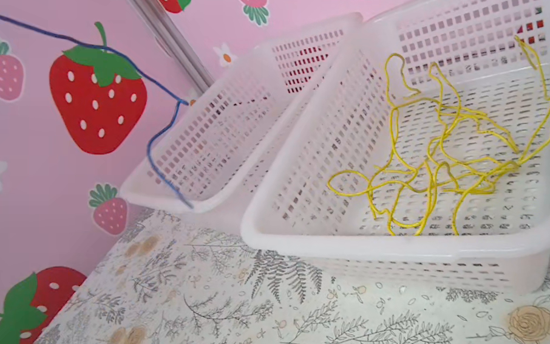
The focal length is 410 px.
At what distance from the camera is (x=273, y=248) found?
0.317 meters

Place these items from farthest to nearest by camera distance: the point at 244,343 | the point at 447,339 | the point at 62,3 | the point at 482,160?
the point at 62,3, the point at 244,343, the point at 482,160, the point at 447,339

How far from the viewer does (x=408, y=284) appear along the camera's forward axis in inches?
13.53

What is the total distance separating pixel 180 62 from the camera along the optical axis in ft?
3.053

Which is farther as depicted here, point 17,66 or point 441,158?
point 17,66

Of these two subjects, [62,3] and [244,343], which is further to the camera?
[62,3]

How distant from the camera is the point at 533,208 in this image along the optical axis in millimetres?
314

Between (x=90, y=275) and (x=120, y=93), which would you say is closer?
(x=90, y=275)

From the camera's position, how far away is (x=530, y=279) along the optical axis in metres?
0.249

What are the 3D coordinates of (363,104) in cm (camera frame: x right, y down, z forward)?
(11.1, -7.7, 49.3)

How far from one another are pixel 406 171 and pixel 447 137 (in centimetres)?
6.0

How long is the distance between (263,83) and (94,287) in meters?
0.423

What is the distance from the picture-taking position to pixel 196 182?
66.6cm

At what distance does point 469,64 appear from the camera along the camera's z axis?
47.6 cm

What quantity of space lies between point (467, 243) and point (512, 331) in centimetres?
10.7

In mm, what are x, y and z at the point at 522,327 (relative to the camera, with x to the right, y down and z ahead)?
(177, 103, 262)

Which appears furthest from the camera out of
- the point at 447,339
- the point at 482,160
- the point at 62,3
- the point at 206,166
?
the point at 62,3

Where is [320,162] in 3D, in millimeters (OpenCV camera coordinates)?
(51, -9, 430)

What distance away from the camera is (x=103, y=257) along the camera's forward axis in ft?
2.691

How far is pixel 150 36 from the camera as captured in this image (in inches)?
35.36

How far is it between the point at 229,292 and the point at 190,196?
0.693 feet

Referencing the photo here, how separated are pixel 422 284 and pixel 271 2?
1.813 feet

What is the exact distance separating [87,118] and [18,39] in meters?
0.149
